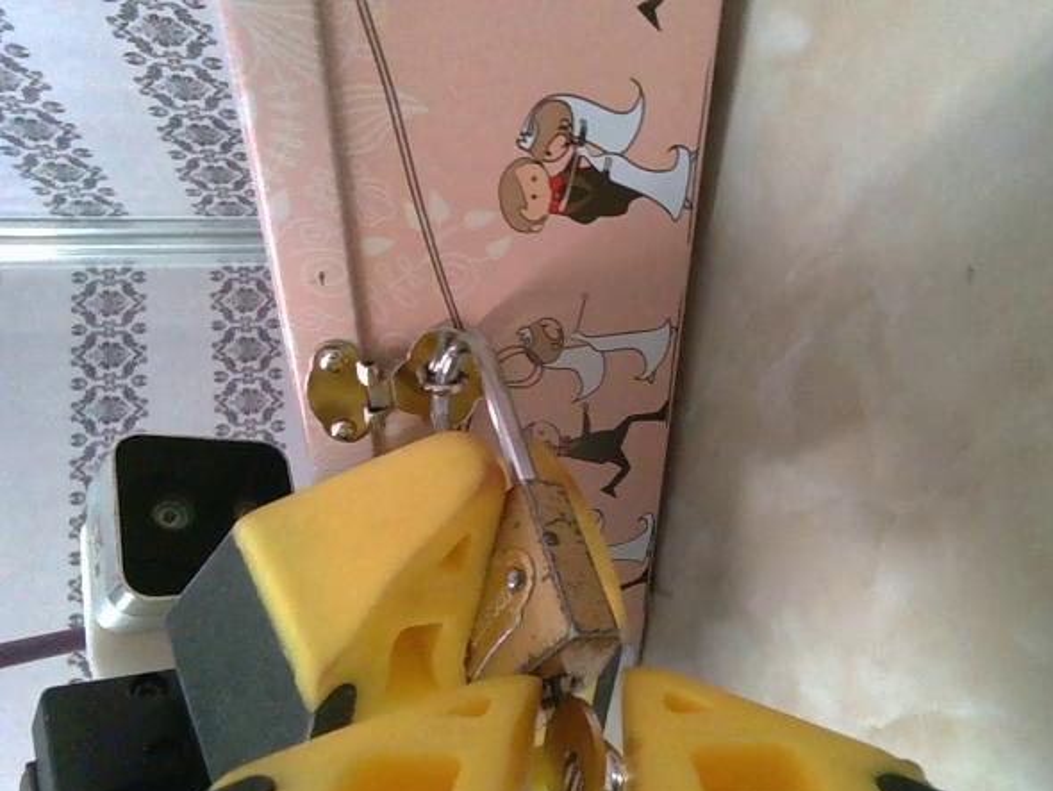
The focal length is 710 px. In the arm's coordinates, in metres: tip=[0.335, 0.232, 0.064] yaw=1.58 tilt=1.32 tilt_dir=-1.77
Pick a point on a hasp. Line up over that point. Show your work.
Hasp: at (384, 384)
Going straight down, the gripper lands at: (909, 644)
Gap right in the image ≈ -0.061 m
Gap up in the image ≈ 0.034 m
Image right, in the arm's axes = (cos(yaw), sin(yaw)) = (cos(1.58), sin(1.58)) = (-0.009, 1.000)
Image up, in the arm's axes = (-sin(yaw), cos(yaw)) = (-1.000, -0.009)
Move = gap right × image right + gap up × image up = -0.061 × (-0.009, 1.000) + 0.034 × (-1.000, -0.009) = (-0.033, -0.061) m
New position = tip + move = (0.335, 0.232) + (-0.033, -0.061) = (0.302, 0.171) m
Distance to move = √((-0.033)² + (-0.061)²) = 0.069 m
Lined up to begin with (within 0.02 m)? 0.069 ≥ 0.02, so no
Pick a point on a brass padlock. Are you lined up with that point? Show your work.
Brass padlock: at (557, 568)
Going straight down, the gripper lands at: (909, 644)
Gap right in the image ≈ -0.007 m
Gap up in the image ≈ 0.016 m
Image right, in the arm's axes = (cos(yaw), sin(yaw)) = (cos(1.58), sin(1.58)) = (-0.009, 1.000)
Image up, in the arm's axes = (-sin(yaw), cos(yaw)) = (-1.000, -0.009)
Move = gap right × image right + gap up × image up = -0.007 × (-0.009, 1.000) + 0.016 × (-1.000, -0.009) = (-0.016, -0.007) m
New position = tip + move = (0.335, 0.232) + (-0.016, -0.007) = (0.319, 0.225) m
Distance to move = √((-0.016)² + (-0.007)²) = 0.017 m
Lined up (within 0.02 m)? 0.017 < 0.02, so yes
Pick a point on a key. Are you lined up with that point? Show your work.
Key: at (580, 759)
Going straight down, the gripper lands at: (909, 644)
Gap right in the image ≈ 0.006 m (as if seen from straight overhead; perspective puts the point's pixel left of the landing spot)
Gap up in the image ≈ -0.004 m
Image right, in the arm's axes = (cos(yaw), sin(yaw)) = (cos(1.58), sin(1.58)) = (-0.009, 1.000)
Image up, in the arm's axes = (-sin(yaw), cos(yaw)) = (-1.000, -0.009)
Move = gap right × image right + gap up × image up = 0.006 × (-0.009, 1.000) + (-0.004) × (-1.000, -0.009) = (0.004, 0.006) m
New position = tip + move = (0.335, 0.232) + (0.004, 0.006) = (0.339, 0.238) m
Distance to move = √(0.004² + 0.006²) = 0.007 m
Lined up (within 0.02 m)? 0.007 < 0.02, so yes
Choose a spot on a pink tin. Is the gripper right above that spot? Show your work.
Pink tin: at (500, 197)
Going straight down, the gripper lands at: (909, 644)
Gap right in the image ≈ -0.063 m
Gap up in the image ≈ 0.069 m
Image right, in the arm's axes = (cos(yaw), sin(yaw)) = (cos(1.58), sin(1.58)) = (-0.009, 1.000)
Image up, in the arm's axes = (-sin(yaw), cos(yaw)) = (-1.000, -0.009)
Move = gap right × image right + gap up × image up = -0.063 × (-0.009, 1.000) + 0.069 × (-1.000, -0.009) = (-0.068, -0.064) m
New position = tip + move = (0.335, 0.232) + (-0.068, -0.064) = (0.267, 0.168) m
Distance to move = √((-0.068)² + (-0.064)²) = 0.093 m
Lined up (within 0.02 m)? 0.093 ≥ 0.02, so no
